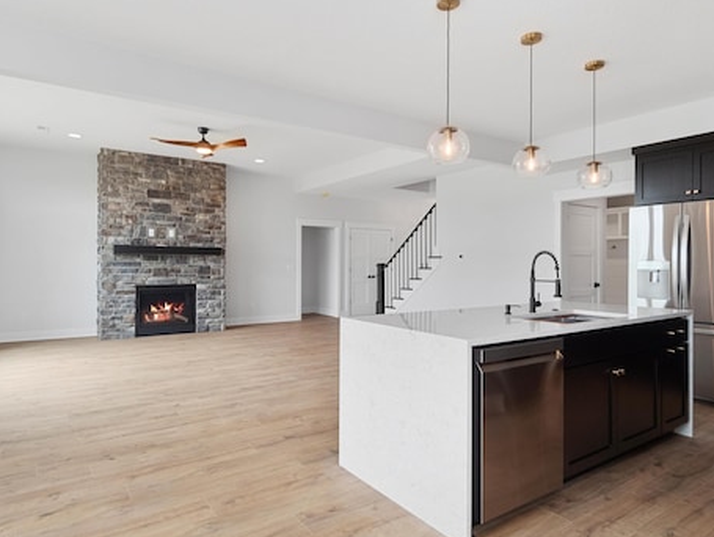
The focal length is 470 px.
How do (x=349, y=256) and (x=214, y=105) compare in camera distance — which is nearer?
(x=214, y=105)

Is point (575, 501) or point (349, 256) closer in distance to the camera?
point (575, 501)

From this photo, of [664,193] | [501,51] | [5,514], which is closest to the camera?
[5,514]

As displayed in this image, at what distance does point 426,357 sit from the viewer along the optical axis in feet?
7.70

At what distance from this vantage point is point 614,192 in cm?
574

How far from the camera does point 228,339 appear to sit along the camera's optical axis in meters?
7.58

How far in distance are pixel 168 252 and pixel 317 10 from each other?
230 inches

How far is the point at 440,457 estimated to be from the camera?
2.28 metres

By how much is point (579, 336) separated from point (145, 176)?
7.23 meters

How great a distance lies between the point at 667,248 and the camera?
473 cm

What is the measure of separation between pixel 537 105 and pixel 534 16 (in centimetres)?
184

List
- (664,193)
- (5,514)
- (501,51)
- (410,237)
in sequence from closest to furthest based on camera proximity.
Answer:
(5,514) < (501,51) < (664,193) < (410,237)

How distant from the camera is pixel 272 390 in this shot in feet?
15.5

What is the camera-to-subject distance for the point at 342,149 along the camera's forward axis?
704 centimetres

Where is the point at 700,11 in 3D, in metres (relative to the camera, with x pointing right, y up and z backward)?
(2.14, 1.60, -2.95)

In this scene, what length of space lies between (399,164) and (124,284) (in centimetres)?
487

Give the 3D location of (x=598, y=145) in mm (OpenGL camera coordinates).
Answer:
(2714, 1389, -5308)

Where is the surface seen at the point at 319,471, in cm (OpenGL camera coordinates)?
(-24, -127, -293)

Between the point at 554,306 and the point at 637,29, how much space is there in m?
2.00

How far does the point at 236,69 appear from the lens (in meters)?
3.89

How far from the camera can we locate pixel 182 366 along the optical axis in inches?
224

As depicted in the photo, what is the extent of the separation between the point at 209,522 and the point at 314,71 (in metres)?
3.35

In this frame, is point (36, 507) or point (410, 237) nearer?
point (36, 507)
